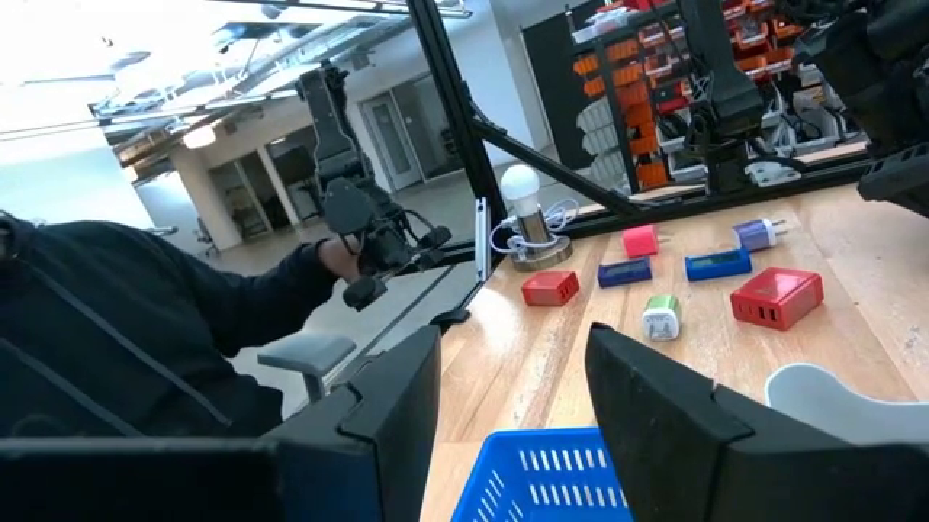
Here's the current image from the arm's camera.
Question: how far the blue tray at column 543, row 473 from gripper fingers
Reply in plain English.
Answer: About 21.2cm.

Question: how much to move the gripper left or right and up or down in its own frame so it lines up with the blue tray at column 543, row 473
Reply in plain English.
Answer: You'd move 3.6cm to the right and 16.5cm down.

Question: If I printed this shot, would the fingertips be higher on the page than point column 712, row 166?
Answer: No.

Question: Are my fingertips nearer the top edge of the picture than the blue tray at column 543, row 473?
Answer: Yes.

